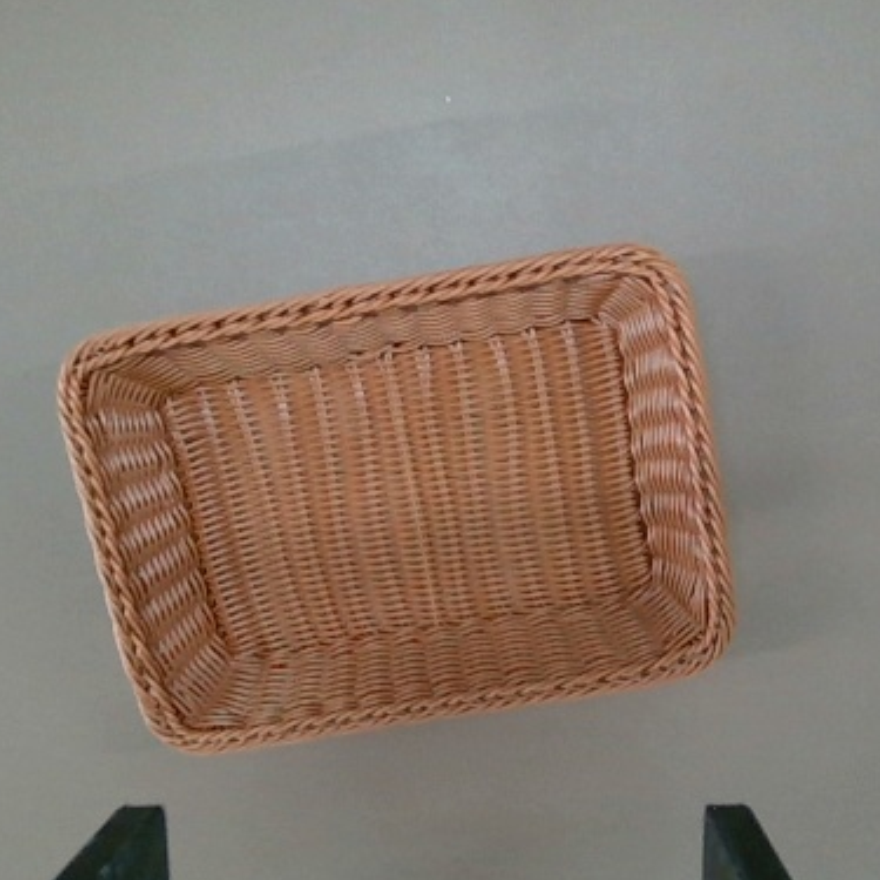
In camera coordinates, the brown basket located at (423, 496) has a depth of 22 in.
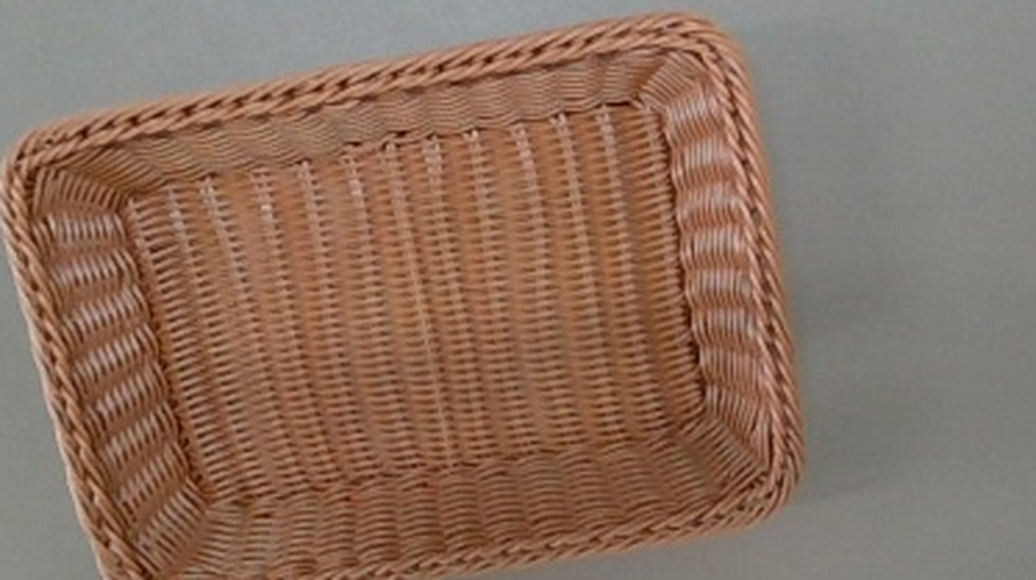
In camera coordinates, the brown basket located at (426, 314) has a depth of 22 in.
